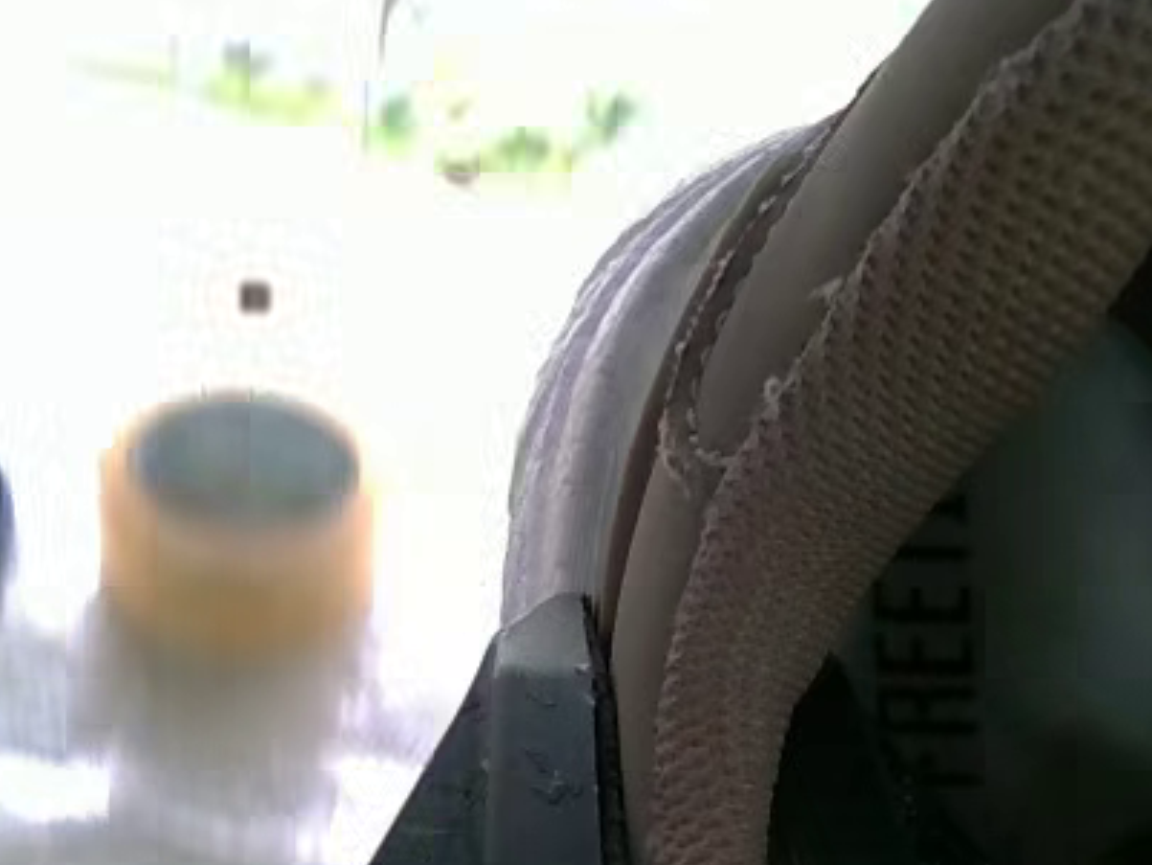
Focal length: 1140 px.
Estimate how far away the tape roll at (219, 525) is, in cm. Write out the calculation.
Actual size ≈ 9.2 cm
Edges: (101, 525), (372, 525)
Apparent size = 372 - 101 = 271 px
Depth = focal length * actual size / apparent size = 1140 * 9.2 / 271 = 38.7 cm
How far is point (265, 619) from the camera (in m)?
0.371
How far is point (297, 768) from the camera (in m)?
0.353
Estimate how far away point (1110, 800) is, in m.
0.105
